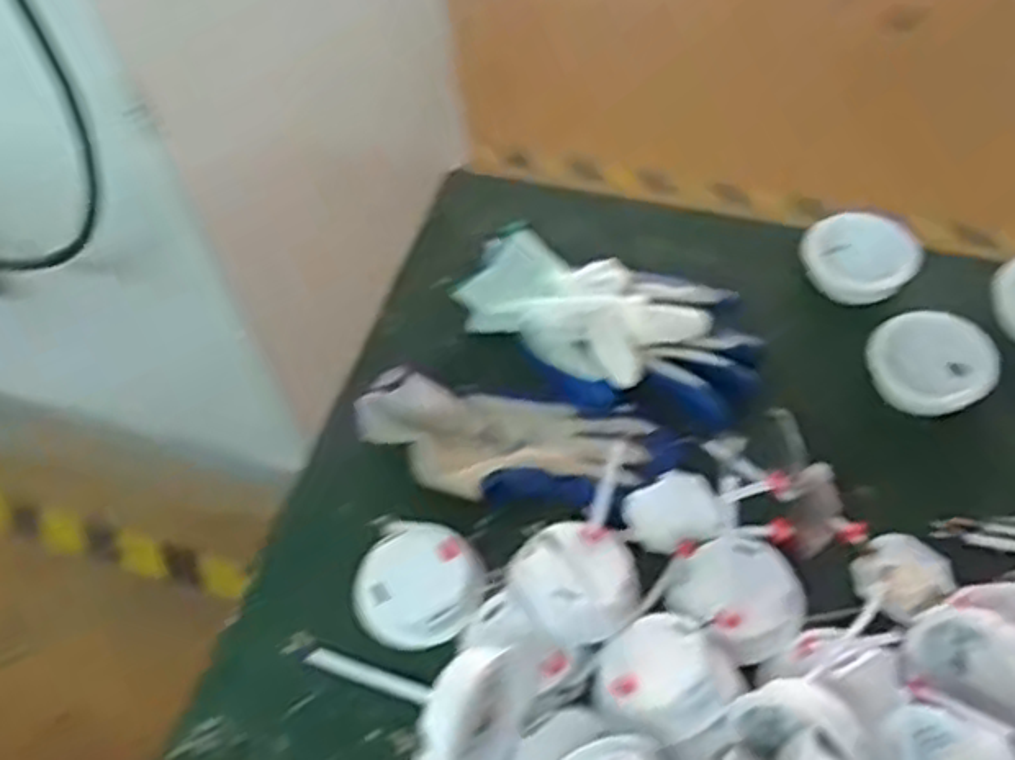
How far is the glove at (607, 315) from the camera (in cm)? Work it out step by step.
Edge pixels: (456, 287), (757, 384)
Physical size ≈ 21.2 cm
Apparent size = √((757 - 456)² + (384 - 287)²) = 316 px
Focal length ≈ 950 px
Distance from the camera = focal length × physical size / apparent size = 950 × 21.2 / 316 = 63.7 cm
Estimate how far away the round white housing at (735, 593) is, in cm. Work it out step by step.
Edge pixels: (689, 555), (795, 636)
Physical size ≈ 7.4 cm
Apparent size = √((795 - 689)² + (636 - 555)²) = 133 px
Distance from the camera = focal length × physical size / apparent size = 950 × 7.4 / 133 = 52.9 cm
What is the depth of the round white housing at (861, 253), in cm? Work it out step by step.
Edge pixels: (798, 254), (923, 254)
Physical size ≈ 8.8 cm
Apparent size = 923 - 798 = 125 px
Distance from the camera = focal length × physical size / apparent size = 950 × 8.8 / 125 = 66.9 cm
